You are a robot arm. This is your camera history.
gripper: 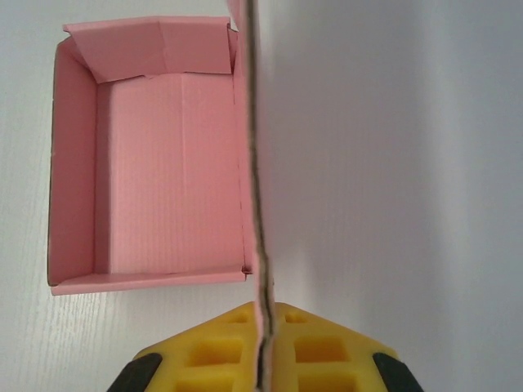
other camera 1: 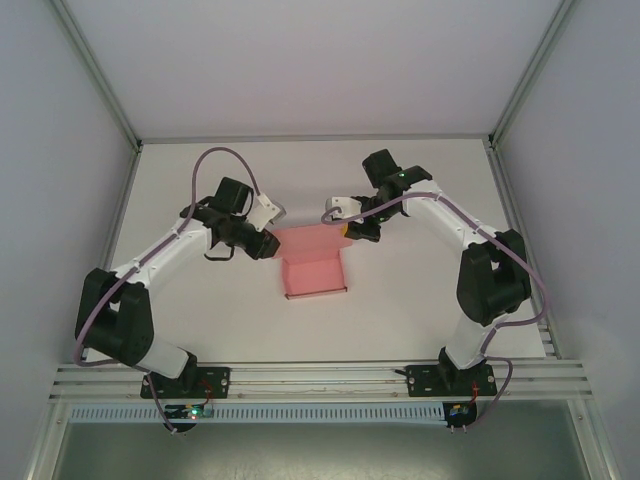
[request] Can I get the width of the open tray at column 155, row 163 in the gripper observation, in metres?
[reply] 0.117
